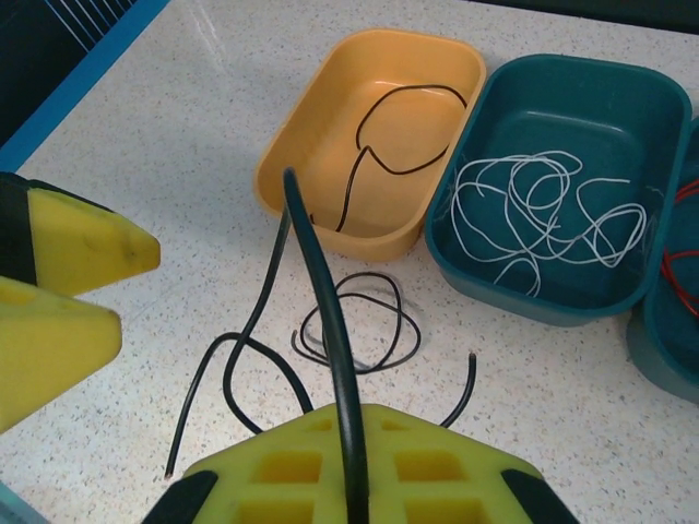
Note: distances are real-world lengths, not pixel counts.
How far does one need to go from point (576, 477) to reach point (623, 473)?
0.106 ft

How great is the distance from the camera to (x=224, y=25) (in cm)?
60.0

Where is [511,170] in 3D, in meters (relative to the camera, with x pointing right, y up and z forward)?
(0.155, 0.092, 0.411)

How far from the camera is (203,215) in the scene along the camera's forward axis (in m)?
0.463

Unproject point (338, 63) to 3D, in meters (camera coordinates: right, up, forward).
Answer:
(-0.014, 0.215, 0.451)

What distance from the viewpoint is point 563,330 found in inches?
13.84

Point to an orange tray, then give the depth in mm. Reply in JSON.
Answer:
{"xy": [286, 153], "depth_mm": 422}

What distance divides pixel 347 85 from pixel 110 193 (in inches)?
11.92

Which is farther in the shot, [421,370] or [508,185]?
[508,185]

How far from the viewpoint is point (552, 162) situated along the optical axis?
41.0cm

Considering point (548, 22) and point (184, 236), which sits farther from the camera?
point (548, 22)

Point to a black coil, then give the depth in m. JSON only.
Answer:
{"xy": [360, 321], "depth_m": 0.383}

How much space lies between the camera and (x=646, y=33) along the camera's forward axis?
0.471 meters

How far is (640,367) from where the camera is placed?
315mm

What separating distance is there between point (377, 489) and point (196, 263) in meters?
0.414

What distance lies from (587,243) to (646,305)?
3.86 inches

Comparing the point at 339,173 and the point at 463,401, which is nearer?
the point at 463,401

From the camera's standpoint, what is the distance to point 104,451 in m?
0.369

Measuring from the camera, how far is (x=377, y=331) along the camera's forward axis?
14.82 inches

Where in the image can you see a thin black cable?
(322, 296)
